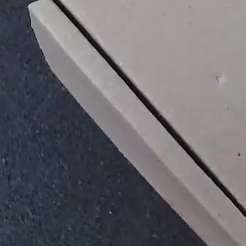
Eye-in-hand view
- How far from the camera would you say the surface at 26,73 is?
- about 190 mm
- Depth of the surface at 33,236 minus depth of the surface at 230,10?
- about 74 mm
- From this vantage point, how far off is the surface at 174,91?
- about 105 mm
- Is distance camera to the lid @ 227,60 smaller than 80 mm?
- no
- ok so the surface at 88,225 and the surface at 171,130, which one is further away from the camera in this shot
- the surface at 88,225
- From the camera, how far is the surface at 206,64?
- about 107 mm
